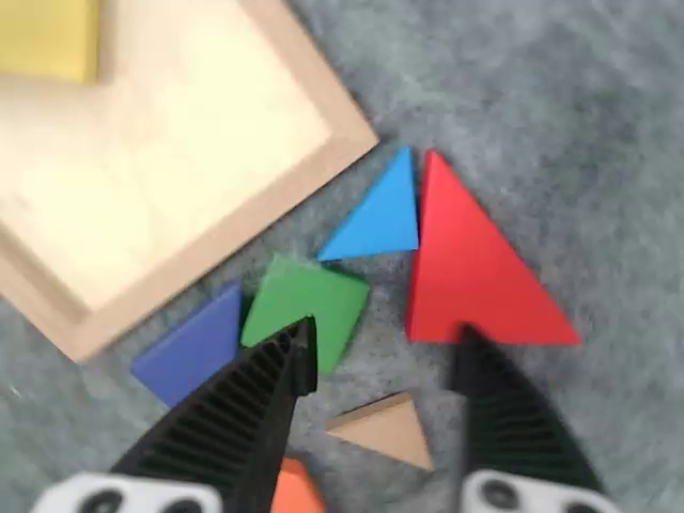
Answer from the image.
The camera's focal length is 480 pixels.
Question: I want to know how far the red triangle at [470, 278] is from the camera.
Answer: That's 17.2 centimeters.

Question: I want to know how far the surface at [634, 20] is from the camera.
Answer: That's 16.1 centimeters.

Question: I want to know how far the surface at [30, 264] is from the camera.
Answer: That's 15.0 centimeters.

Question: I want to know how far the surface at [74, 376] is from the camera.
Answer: That's 16.9 centimeters.

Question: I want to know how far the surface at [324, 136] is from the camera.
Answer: That's 15.5 centimeters.

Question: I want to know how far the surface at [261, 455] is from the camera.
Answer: That's 8.9 centimeters.

